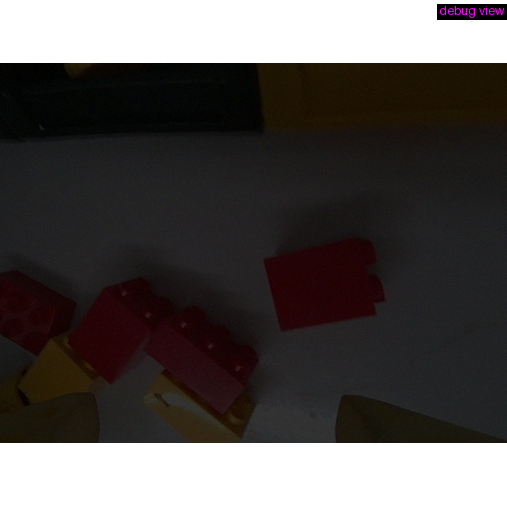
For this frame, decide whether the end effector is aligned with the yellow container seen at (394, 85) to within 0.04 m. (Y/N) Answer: N
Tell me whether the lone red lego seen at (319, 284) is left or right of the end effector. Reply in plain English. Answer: Confirmed: right.
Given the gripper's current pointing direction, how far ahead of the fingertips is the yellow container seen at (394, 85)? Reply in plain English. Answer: 0.077 m from the fingertips.
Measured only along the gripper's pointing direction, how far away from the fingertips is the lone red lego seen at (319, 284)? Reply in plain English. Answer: Approximately 0.069 m.
